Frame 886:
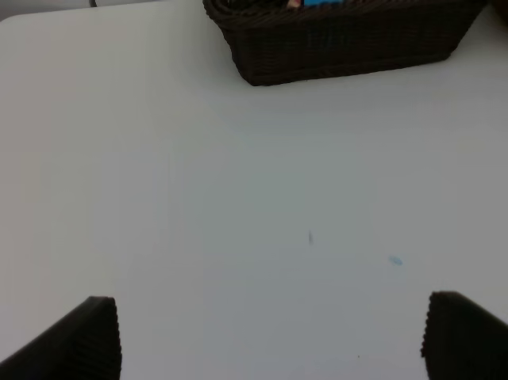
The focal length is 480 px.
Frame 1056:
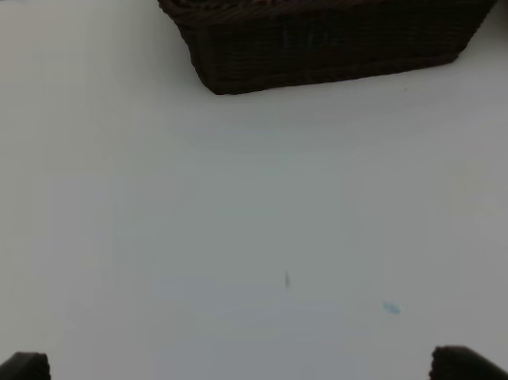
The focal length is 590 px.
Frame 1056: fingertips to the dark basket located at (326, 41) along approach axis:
37.1 cm.
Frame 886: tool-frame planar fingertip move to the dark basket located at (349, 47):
8.6 cm right, 2.2 cm up.
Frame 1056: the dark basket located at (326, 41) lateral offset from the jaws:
7.8 cm right.
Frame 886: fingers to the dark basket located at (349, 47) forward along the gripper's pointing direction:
37.7 cm.
